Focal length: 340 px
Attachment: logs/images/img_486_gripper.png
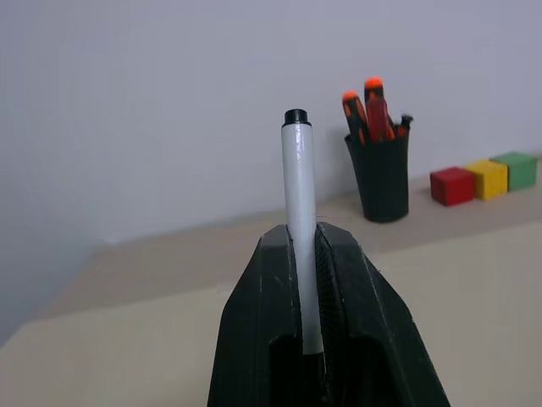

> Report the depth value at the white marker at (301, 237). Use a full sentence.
In camera coordinates, the white marker at (301, 237) has a depth of 3.6 inches.
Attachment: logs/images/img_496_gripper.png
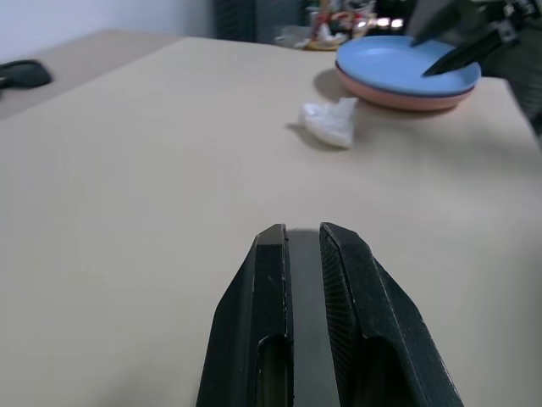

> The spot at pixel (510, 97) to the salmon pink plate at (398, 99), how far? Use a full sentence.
Between the spot at pixel (510, 97) and the salmon pink plate at (398, 99), the distance is 7.5 inches.
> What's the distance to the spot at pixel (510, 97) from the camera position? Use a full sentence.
The distance between the lens and the spot at pixel (510, 97) is 17.8 inches.
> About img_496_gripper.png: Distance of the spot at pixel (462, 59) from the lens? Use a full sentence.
The distance from the camera to the spot at pixel (462, 59) is 13.0 inches.
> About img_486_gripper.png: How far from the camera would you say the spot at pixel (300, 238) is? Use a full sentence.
From where the picture was taken, the spot at pixel (300, 238) is about 3.6 inches away.
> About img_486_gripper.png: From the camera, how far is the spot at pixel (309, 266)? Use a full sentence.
The spot at pixel (309, 266) is at a depth of 3.5 inches.
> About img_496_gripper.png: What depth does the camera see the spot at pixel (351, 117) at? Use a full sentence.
From the lens, the spot at pixel (351, 117) is about 13.8 inches away.
